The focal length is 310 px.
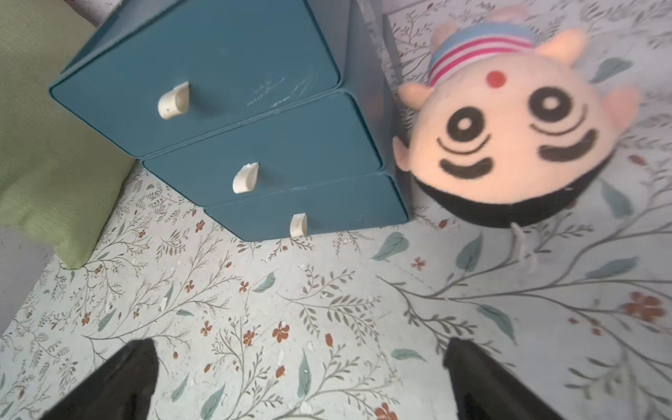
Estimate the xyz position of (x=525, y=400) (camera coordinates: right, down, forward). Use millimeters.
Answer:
(41, 39, 79)

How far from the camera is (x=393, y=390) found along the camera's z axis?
236mm

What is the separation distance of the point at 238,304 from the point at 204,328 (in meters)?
0.045

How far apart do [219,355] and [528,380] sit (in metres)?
0.249

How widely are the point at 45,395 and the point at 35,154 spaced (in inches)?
12.41

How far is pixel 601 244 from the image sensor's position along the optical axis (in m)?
0.229

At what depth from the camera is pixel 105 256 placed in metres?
0.476

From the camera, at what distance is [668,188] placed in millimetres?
229

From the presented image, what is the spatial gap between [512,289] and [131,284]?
447mm

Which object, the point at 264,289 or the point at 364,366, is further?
the point at 264,289

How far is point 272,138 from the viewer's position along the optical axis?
201 mm

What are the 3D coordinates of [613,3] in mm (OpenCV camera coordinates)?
(258, -182, 311)

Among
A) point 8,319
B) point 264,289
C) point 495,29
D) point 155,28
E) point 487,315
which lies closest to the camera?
point 155,28

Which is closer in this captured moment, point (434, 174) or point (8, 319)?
point (434, 174)

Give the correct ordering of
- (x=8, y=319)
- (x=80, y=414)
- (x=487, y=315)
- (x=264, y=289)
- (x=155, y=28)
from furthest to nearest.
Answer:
(x=8, y=319), (x=264, y=289), (x=487, y=315), (x=155, y=28), (x=80, y=414)

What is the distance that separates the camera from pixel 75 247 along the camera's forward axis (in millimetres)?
472

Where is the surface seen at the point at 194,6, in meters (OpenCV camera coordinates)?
(-0.066, -0.088, 0.131)

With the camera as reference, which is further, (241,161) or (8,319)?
(8,319)

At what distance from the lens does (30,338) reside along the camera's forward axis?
45.5 centimetres

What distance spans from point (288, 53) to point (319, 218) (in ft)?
0.536

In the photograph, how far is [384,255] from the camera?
0.933 feet

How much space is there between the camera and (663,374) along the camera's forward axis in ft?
0.632

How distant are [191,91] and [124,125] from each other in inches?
2.78
